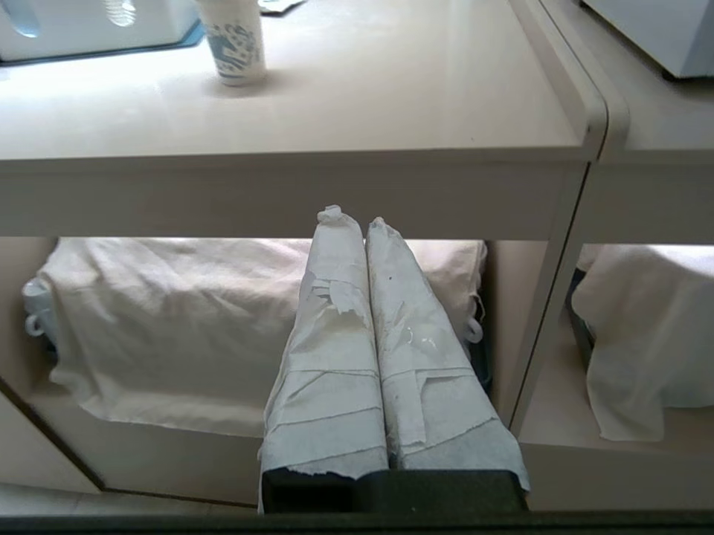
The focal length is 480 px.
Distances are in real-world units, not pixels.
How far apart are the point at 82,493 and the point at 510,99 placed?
1.231 metres

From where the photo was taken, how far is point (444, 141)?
0.406 metres

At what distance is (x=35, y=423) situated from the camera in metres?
0.851

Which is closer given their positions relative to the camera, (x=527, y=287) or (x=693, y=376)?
(x=527, y=287)

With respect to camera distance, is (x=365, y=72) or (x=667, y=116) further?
(x=365, y=72)

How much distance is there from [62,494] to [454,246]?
108.7 cm

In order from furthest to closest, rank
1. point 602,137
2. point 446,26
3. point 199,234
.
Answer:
point 446,26 → point 199,234 → point 602,137

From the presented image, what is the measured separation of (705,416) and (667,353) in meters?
0.152

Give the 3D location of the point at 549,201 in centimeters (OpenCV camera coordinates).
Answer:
(16.6, -5.7, 43.4)

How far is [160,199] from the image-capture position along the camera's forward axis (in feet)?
1.531

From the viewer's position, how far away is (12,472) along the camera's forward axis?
103.1 centimetres

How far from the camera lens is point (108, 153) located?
0.434 m

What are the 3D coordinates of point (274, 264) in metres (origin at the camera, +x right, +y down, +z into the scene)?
(-0.132, -0.005, 0.762)

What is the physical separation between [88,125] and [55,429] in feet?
2.214

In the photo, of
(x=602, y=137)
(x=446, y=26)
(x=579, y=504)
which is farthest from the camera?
(x=579, y=504)

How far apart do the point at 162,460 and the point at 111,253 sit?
424mm

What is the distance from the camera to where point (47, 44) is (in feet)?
2.117

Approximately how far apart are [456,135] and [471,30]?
272mm

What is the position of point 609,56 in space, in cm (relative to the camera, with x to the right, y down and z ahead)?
(25.6, -21.6, 51.1)

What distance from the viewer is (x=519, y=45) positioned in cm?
55.6

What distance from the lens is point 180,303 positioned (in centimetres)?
76.0

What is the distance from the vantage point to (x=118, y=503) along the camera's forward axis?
1073 mm

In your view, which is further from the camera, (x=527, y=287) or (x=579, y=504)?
(x=579, y=504)
